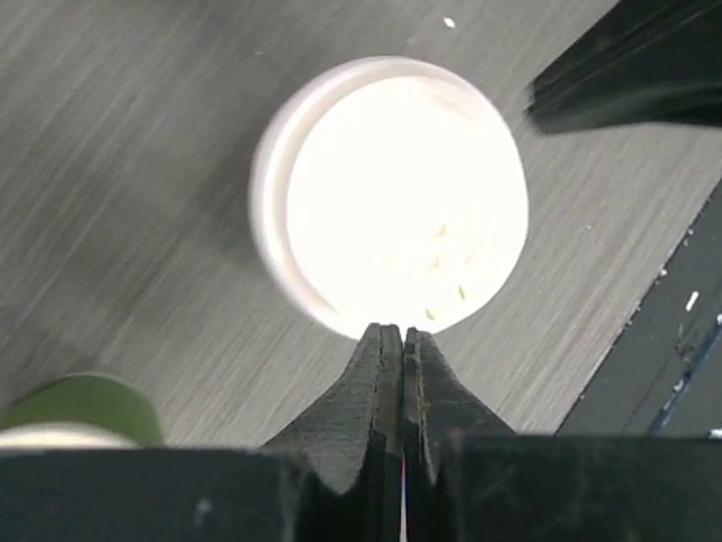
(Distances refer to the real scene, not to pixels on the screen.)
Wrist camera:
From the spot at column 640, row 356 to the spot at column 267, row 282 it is 23cm.
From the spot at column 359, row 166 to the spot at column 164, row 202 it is 14cm.
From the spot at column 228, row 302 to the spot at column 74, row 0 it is 14cm.
